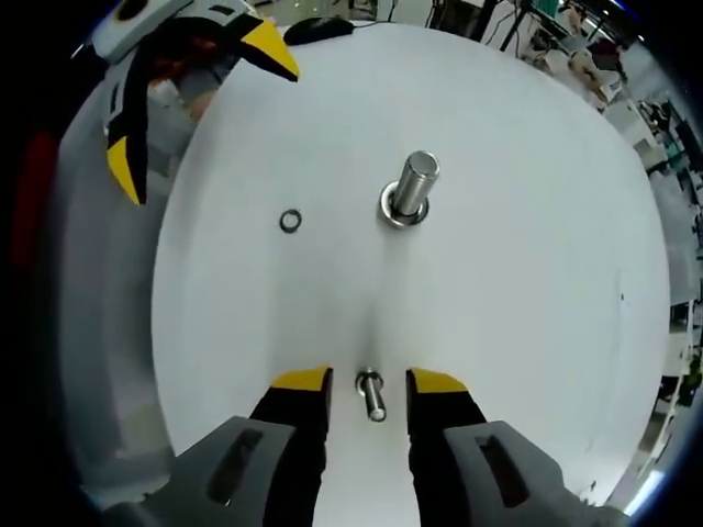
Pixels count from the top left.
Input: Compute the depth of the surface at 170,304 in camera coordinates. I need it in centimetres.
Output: Roughly 16.1 cm.
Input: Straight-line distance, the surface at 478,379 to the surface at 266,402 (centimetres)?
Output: Roughly 16.2 cm.
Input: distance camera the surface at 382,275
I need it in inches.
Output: Roughly 6.6 in.
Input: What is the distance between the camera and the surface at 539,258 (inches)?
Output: Roughly 6.8 in.
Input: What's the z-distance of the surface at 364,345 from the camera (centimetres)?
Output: Roughly 16.1 cm.
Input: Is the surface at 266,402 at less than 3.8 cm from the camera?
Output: No.
